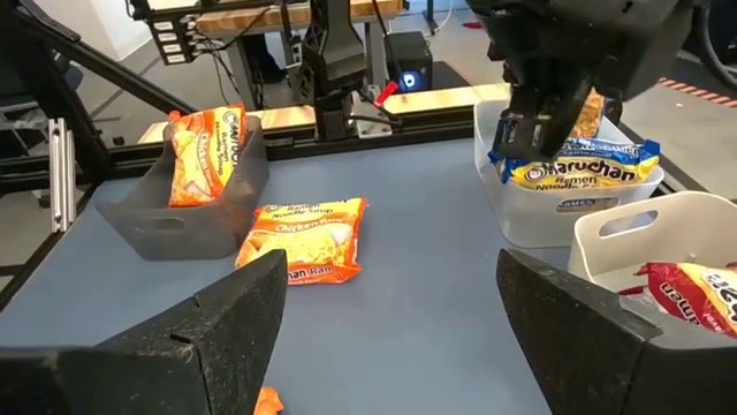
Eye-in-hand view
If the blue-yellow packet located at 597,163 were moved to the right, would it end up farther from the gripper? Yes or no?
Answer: Yes.
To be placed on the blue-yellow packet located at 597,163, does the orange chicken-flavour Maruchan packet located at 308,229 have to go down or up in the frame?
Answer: Up.
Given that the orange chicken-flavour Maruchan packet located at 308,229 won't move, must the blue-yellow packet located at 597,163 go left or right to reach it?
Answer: Left.
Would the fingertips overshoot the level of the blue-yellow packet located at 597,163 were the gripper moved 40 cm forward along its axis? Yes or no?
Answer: Yes.
